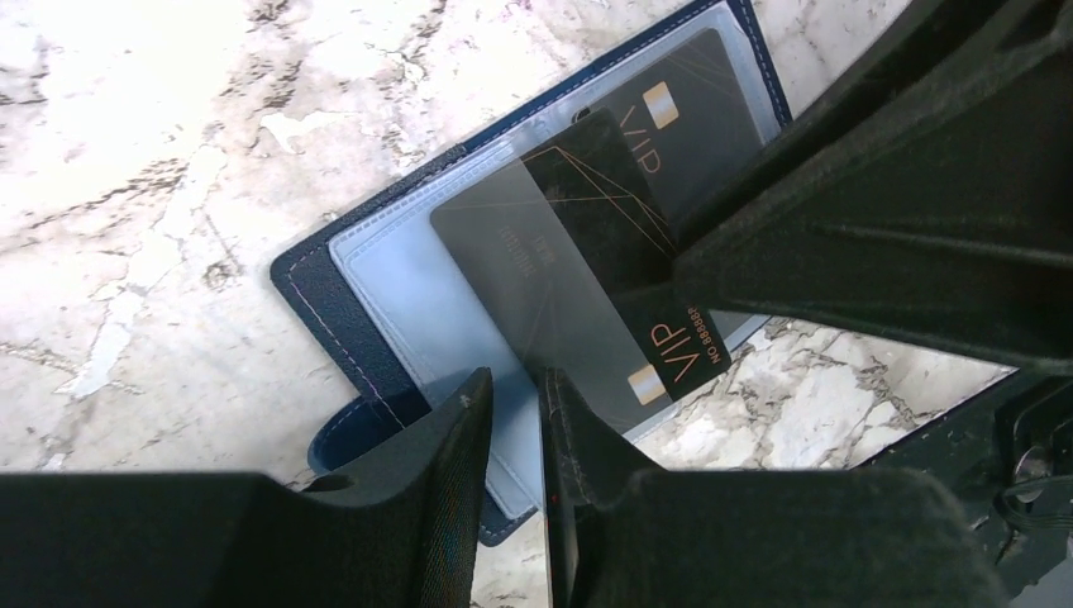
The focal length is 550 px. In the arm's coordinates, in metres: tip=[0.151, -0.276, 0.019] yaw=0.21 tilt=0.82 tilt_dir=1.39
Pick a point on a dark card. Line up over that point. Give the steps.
Dark card: pixel (680, 108)
Spot straight below the gripper: (507, 374)
Offset right in the picture ~ 0.054 m
Offset up in the picture ~ 0.075 m
Picture right, in the arm's axes = (cos(yaw), sin(yaw)) = (cos(0.21), sin(0.21)) = (0.978, 0.208)
Picture up, in the arm's axes = (-sin(yaw), cos(yaw)) = (-0.208, 0.978)
Move = offset right * picture right + offset up * picture up = 0.054 * (0.978, 0.208) + 0.075 * (-0.208, 0.978) = (0.037, 0.085) m
New position = tip + move = (0.151, -0.276) + (0.037, 0.085) = (0.188, -0.191) m
Length of the move = sqrt(0.037**2 + 0.085**2) = 0.093 m
Lined up already (within 0.02 m)? 0.093 >= 0.02, so no
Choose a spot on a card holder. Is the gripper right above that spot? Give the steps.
Card holder: pixel (352, 322)
Spot straight below the gripper: (507, 374)
Offset right in the picture ~ -0.040 m
Offset up in the picture ~ 0.017 m
Picture right, in the arm's axes = (cos(yaw), sin(yaw)) = (cos(0.21), sin(0.21)) = (0.978, 0.208)
Picture up, in the arm's axes = (-sin(yaw), cos(yaw)) = (-0.208, 0.978)
Move = offset right * picture right + offset up * picture up = -0.040 * (0.978, 0.208) + 0.017 * (-0.208, 0.978) = (-0.043, 0.008) m
New position = tip + move = (0.151, -0.276) + (-0.043, 0.008) = (0.108, -0.268) m
Length of the move = sqrt((-0.043)**2 + 0.008**2) = 0.044 m
Lined up (within 0.02 m)? 0.044 >= 0.02, so no
